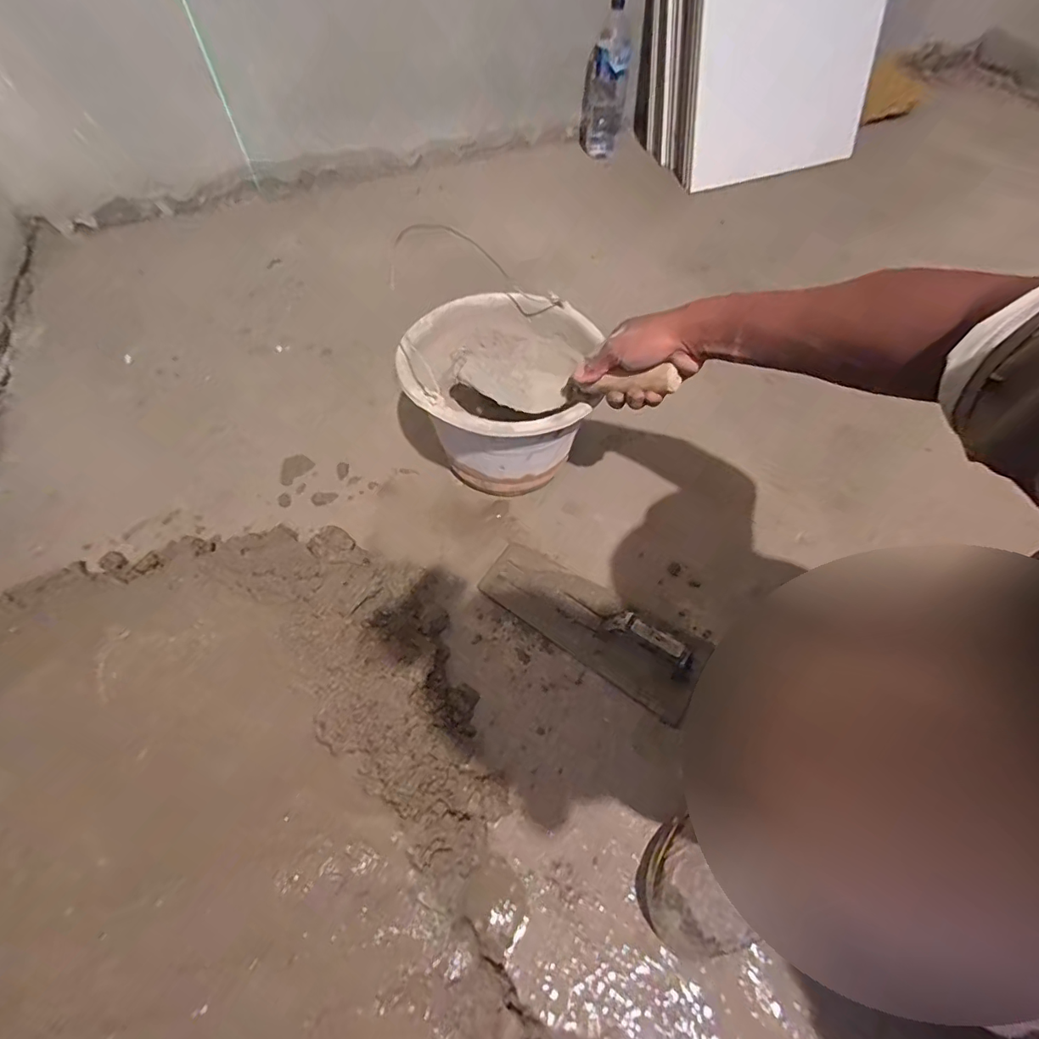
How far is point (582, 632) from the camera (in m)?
0.620
